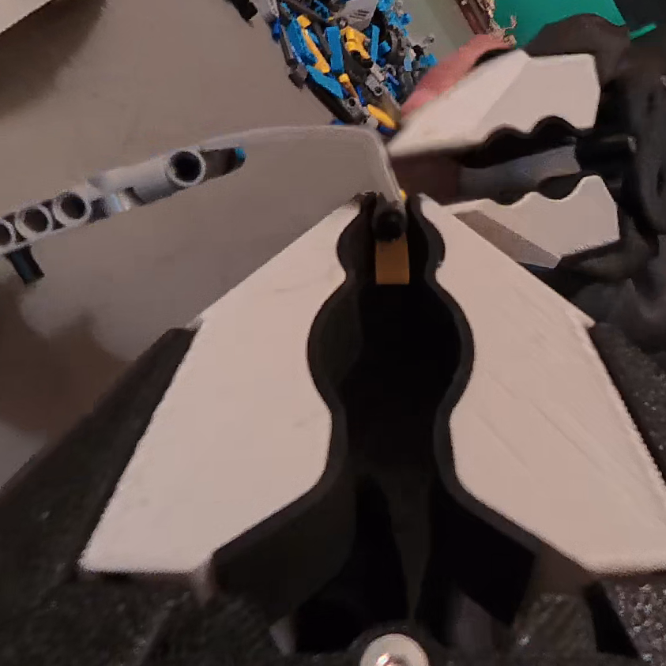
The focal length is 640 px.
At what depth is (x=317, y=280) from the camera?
105 mm

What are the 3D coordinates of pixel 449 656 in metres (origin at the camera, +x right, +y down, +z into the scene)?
(0.010, 0.026, 0.056)

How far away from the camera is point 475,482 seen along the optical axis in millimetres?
73

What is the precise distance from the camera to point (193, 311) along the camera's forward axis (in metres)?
0.23

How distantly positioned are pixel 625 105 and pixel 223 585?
207 mm

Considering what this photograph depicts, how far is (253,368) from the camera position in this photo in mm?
90

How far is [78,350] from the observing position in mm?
186

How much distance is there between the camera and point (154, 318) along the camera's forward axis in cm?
21.2

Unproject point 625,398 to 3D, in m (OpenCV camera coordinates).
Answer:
(0.039, 0.008, 0.080)

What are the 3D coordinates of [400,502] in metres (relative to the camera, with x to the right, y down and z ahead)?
(0.028, 0.060, 0.242)

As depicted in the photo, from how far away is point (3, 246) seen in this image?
141mm

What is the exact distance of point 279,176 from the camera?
0.31 m

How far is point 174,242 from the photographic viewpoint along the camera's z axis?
233 millimetres
